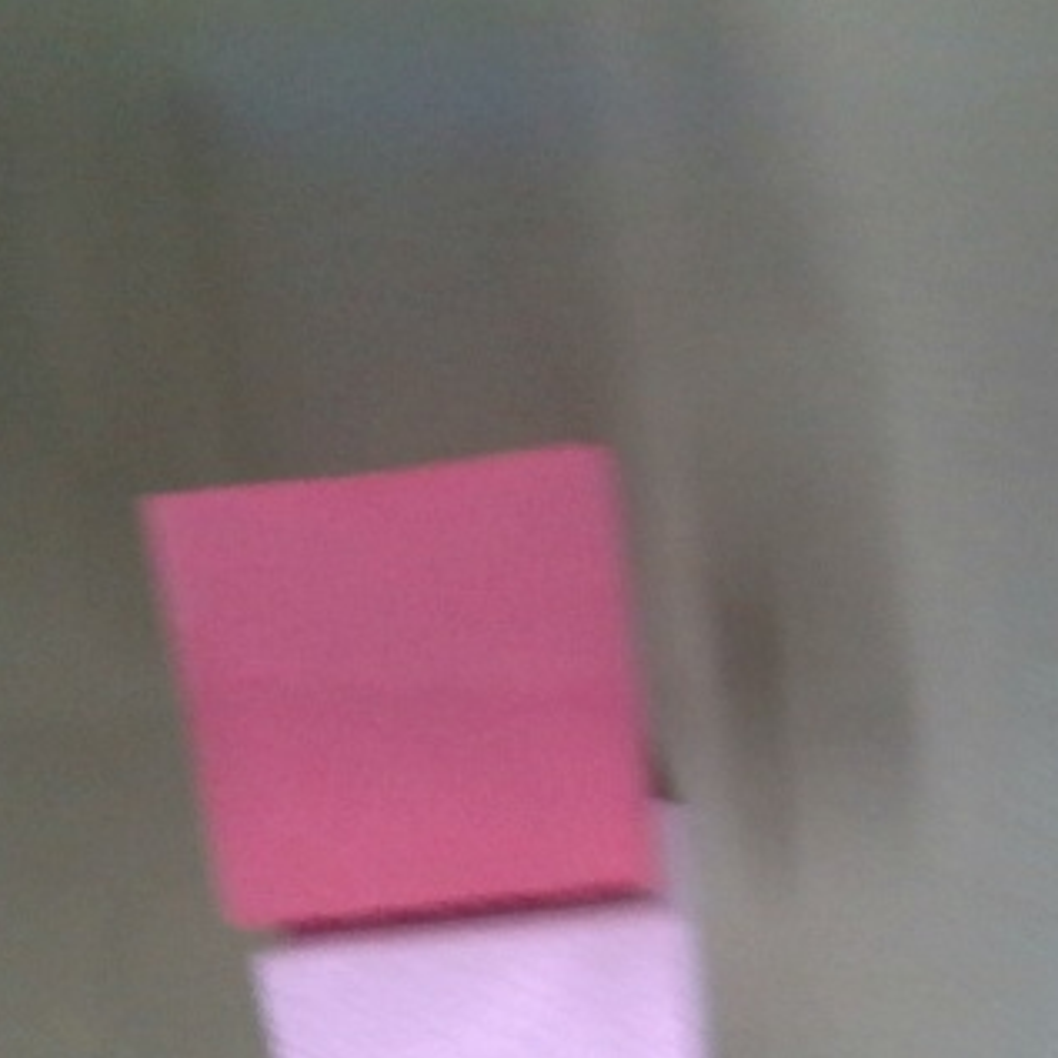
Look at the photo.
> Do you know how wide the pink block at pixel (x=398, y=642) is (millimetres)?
60mm
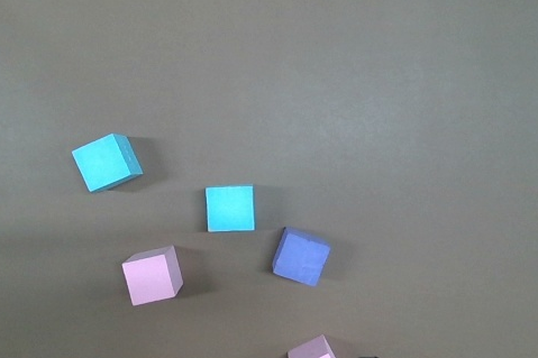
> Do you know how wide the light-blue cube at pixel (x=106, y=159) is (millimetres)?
74mm
